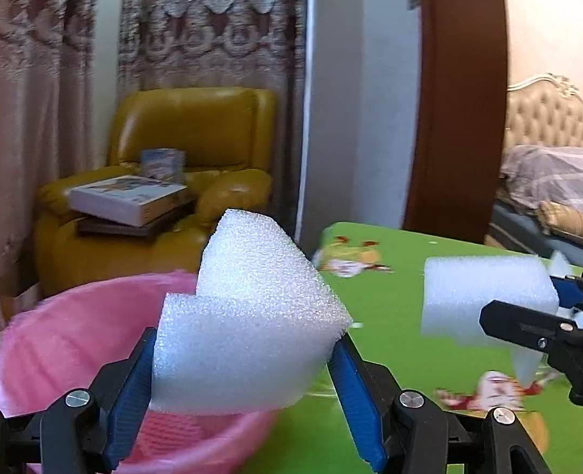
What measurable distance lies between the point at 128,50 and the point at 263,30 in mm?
772

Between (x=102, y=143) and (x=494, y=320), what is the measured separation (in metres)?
1.784

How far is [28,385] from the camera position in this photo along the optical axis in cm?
19.1

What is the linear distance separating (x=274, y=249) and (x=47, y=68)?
1458 mm

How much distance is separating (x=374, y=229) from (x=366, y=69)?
1.104 metres

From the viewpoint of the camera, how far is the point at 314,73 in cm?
146.9

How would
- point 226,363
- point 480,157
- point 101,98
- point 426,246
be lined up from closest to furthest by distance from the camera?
1. point 226,363
2. point 426,246
3. point 480,157
4. point 101,98

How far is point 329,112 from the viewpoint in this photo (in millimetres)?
1537

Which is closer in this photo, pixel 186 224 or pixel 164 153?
pixel 186 224

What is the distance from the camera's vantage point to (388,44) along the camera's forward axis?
1.030 metres

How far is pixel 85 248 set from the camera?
93.4 centimetres

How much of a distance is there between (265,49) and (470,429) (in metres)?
1.878

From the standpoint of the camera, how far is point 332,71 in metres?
1.460

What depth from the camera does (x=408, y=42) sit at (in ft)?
2.720

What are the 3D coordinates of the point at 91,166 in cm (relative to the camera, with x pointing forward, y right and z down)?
(137.5, -95.8, -35.6)

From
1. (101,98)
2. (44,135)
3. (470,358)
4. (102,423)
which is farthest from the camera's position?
(101,98)

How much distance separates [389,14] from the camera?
97.9cm

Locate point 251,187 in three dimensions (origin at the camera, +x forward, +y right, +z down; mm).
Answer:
(1060, -128, -161)

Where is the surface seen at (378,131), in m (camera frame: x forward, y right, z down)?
(1.235, 0.351, -0.412)

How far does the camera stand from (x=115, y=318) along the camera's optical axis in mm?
316

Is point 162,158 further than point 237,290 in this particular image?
Yes

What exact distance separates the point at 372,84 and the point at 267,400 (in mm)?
1450

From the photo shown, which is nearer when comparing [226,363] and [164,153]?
[226,363]
